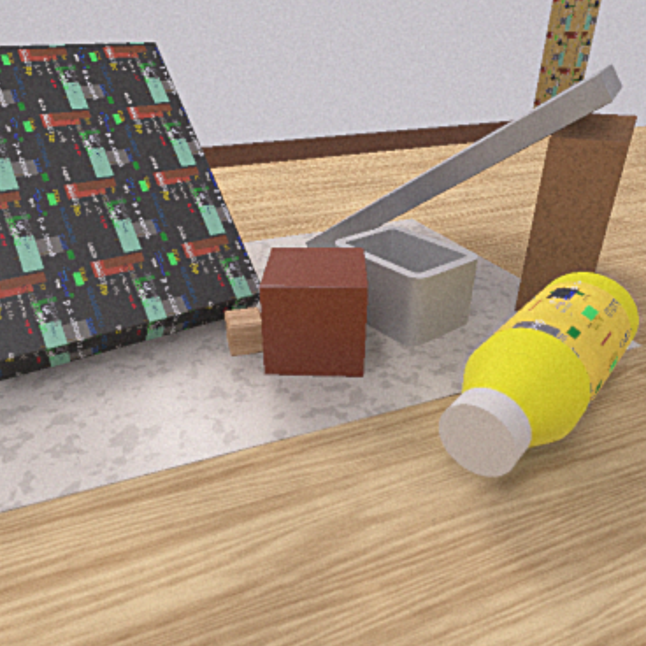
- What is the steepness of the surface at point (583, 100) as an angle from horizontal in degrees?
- 90°
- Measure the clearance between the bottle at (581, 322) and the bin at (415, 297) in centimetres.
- 3.6 centimetres
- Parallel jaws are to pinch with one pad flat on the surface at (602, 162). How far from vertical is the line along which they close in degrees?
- 90°
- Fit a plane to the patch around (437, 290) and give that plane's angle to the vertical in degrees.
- 0°
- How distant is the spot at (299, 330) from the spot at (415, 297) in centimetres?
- 6.8 centimetres
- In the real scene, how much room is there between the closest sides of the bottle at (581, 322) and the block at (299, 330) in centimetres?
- 5.0 centimetres
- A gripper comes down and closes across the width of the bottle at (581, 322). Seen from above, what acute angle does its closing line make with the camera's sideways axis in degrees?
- 40°
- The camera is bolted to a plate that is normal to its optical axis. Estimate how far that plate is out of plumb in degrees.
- 29°
